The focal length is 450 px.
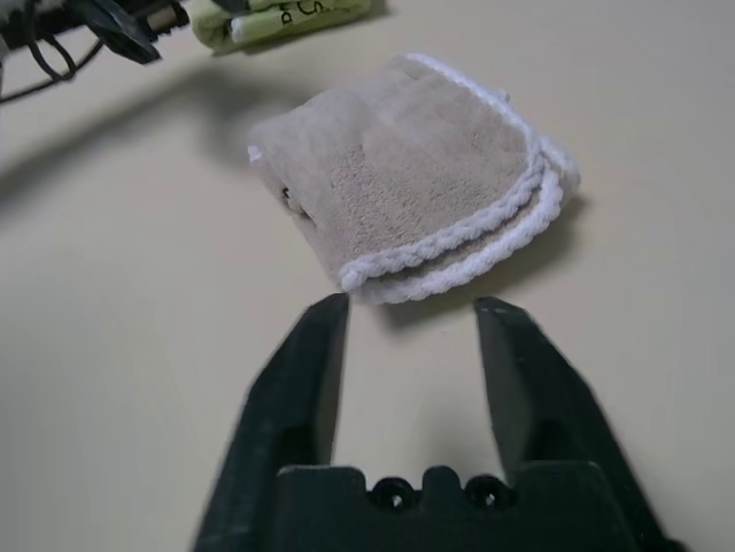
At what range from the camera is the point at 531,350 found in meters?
0.10

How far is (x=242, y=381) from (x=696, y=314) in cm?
19.1

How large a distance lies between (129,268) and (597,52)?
0.34 metres

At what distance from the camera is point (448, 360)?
7.40 inches

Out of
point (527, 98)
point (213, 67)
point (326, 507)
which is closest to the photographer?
point (326, 507)

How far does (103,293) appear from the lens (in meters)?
0.25

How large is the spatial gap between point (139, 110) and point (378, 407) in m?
0.34

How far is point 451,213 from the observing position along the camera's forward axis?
0.655 ft

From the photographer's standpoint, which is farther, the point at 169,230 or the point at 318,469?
the point at 169,230

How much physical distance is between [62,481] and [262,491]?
0.17 meters

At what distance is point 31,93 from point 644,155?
0.53 meters

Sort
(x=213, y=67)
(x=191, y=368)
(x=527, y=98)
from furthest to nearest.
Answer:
(x=213, y=67), (x=527, y=98), (x=191, y=368)

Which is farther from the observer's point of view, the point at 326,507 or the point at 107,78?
the point at 107,78

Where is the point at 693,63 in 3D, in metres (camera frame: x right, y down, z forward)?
(0.207, -0.135, 0.284)

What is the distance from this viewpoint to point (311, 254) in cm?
24.0

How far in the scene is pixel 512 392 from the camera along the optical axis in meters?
0.09

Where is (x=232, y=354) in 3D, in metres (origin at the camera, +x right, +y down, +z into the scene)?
(-0.061, 0.036, 0.210)

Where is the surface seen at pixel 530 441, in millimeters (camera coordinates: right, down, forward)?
(30, 29, 81)

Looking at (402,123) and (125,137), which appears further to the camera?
(125,137)

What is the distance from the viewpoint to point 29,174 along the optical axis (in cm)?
34.9

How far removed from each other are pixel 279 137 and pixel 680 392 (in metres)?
0.22

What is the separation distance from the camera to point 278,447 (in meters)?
0.07

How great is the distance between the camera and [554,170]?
0.21 meters
